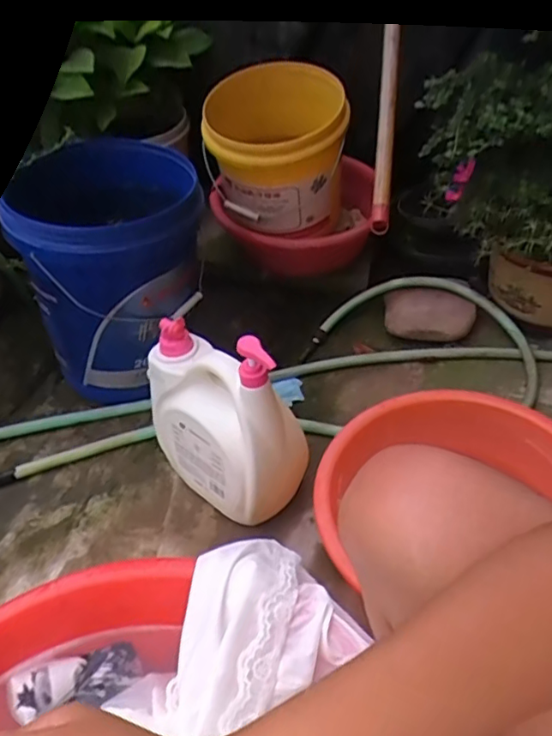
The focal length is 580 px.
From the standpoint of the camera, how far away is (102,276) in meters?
0.87

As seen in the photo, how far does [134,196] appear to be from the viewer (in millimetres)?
1157

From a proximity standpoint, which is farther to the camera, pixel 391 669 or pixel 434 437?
pixel 434 437

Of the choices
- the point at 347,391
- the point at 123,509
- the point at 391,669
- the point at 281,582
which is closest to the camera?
the point at 391,669

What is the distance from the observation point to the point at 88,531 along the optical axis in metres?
0.89

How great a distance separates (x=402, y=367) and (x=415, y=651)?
0.87 m

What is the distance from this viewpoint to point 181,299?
1.00 meters

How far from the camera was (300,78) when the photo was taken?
1.07 metres

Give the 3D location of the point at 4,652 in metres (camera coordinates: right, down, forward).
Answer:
(-0.277, 0.290, 0.594)

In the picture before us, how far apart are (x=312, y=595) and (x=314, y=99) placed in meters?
0.90

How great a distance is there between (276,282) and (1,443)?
2.024 feet

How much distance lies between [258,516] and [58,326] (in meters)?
0.47

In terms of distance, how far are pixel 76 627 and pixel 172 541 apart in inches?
10.04

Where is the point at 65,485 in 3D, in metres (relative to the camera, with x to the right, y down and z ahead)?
(-0.345, 0.193, 0.953)

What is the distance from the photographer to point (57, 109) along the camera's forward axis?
110.7 cm

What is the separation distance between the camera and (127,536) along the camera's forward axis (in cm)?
87.8

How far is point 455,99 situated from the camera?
1.02 meters

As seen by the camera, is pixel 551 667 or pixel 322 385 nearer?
pixel 551 667

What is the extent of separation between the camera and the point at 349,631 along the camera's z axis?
1.805ft

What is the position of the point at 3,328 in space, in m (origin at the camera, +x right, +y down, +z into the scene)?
(-0.556, -0.079, 1.183)

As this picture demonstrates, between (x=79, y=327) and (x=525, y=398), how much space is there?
75.9 cm

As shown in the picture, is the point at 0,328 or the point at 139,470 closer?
the point at 139,470

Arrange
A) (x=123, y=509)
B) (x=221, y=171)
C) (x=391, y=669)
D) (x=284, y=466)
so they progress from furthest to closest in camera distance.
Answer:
1. (x=221, y=171)
2. (x=123, y=509)
3. (x=284, y=466)
4. (x=391, y=669)
